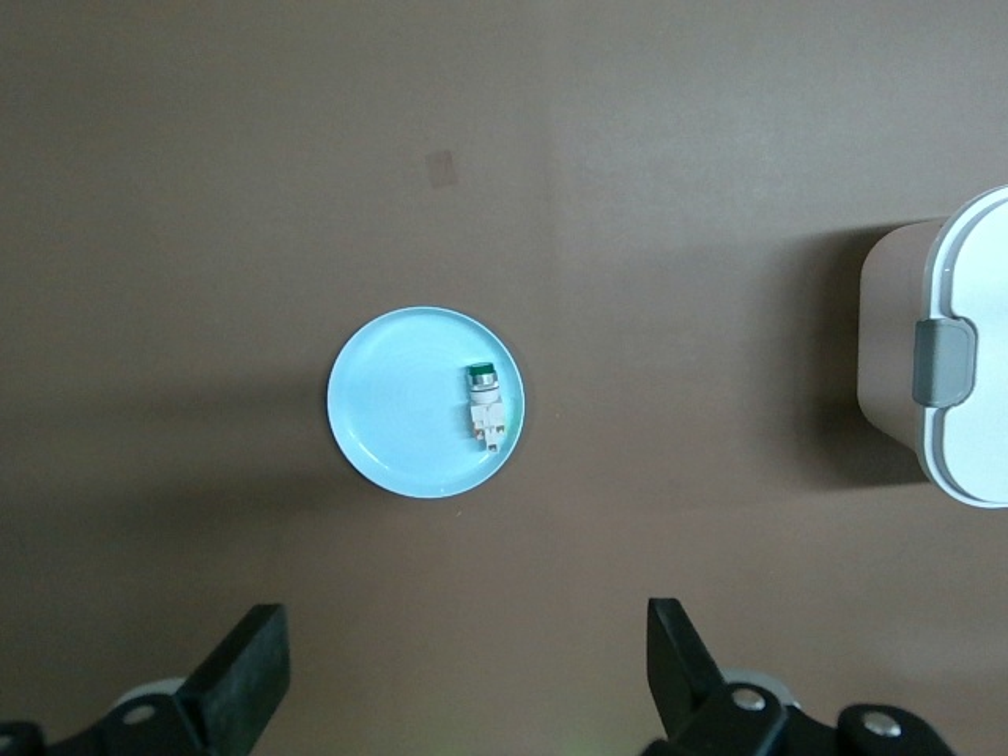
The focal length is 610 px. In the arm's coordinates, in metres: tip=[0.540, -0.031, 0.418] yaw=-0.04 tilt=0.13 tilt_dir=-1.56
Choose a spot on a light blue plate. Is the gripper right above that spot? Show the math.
Light blue plate: at (400, 424)
Where the gripper would land: (495, 356)
Error right in the picture ≈ -0.092 m
Error up in the picture ≈ -0.065 m
Picture right, in the arm's axes = (cos(yaw), sin(yaw)) = (cos(-0.04), sin(-0.04)) = (0.999, -0.040)
Picture up, in the arm's axes = (-sin(yaw), cos(yaw)) = (0.040, 0.999)
Move = error right * picture right + error up * picture up = -0.092 * (0.999, -0.040) + (-0.065) * (0.040, 0.999) = (-0.095, -0.061) m
New position = tip + move = (0.540, -0.031) + (-0.095, -0.061) = (0.445, -0.092) m
Distance to move = sqrt((-0.095)^2 + (-0.061)^2) = 0.113 m
Lined up (within 0.02 m)? 0.113 >= 0.02, so no
